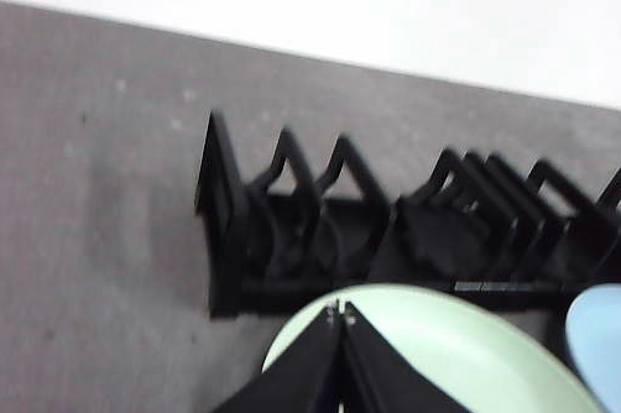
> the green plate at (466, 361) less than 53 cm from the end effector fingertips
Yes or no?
yes
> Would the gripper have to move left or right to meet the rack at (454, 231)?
right
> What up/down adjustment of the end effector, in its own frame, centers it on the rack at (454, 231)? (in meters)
down 0.10
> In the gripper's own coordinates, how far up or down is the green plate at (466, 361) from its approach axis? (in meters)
down 0.15
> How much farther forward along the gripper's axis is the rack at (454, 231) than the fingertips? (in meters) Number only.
0.30
